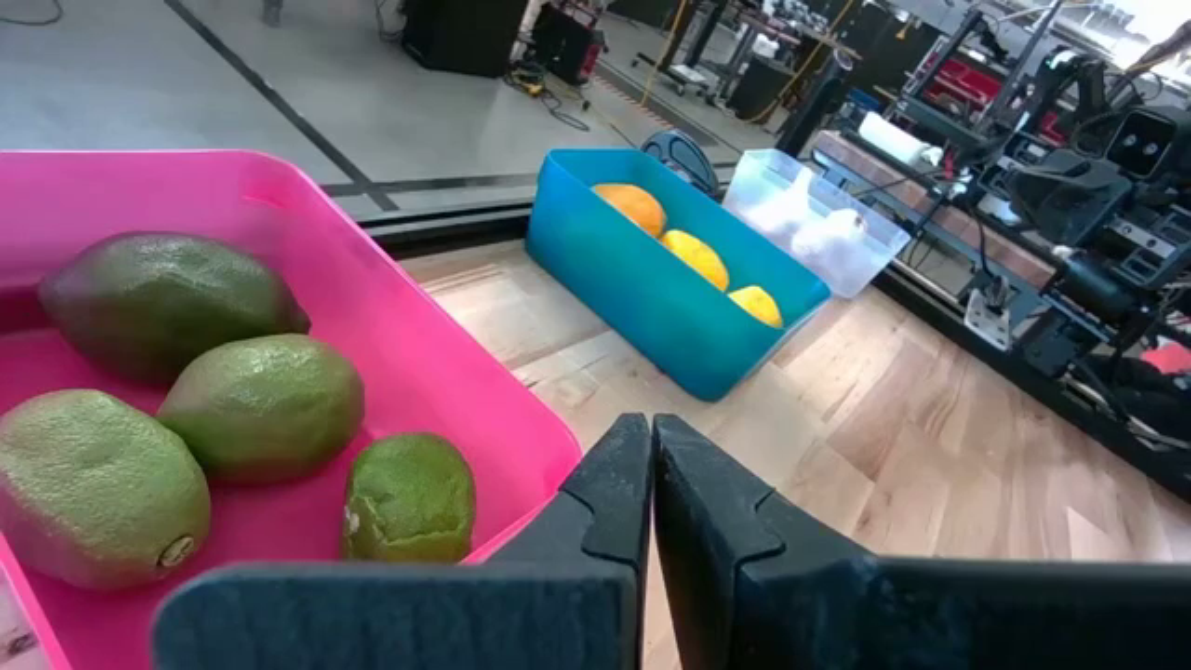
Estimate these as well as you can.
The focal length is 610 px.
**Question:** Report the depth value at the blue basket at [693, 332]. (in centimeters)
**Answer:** About 34.1 cm from the camera.

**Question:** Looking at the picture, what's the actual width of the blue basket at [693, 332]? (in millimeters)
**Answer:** 175 mm, roughly.

